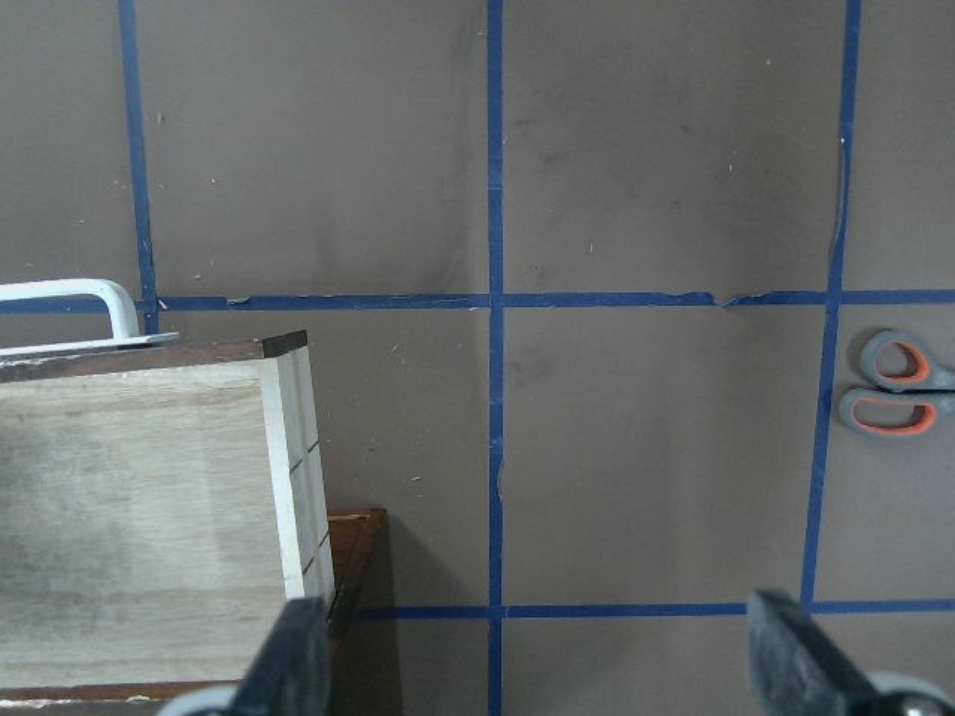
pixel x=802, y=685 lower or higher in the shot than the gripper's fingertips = lower
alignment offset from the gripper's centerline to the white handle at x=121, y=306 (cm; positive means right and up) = [-18.7, 6.5]
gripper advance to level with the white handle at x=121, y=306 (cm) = 18.0
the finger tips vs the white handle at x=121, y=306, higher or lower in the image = lower
